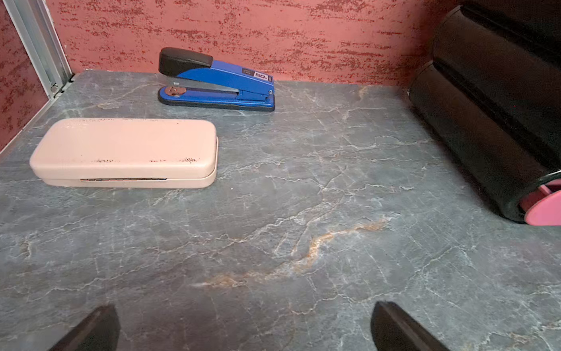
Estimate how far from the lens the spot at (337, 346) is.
Around 18.4 cm
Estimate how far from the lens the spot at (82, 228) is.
Around 20.4 cm
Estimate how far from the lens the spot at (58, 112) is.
Around 29.3 cm
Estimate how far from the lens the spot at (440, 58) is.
Around 34.2 cm
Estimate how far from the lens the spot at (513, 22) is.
Around 26.6 cm
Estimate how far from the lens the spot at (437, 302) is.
Around 21.6 cm
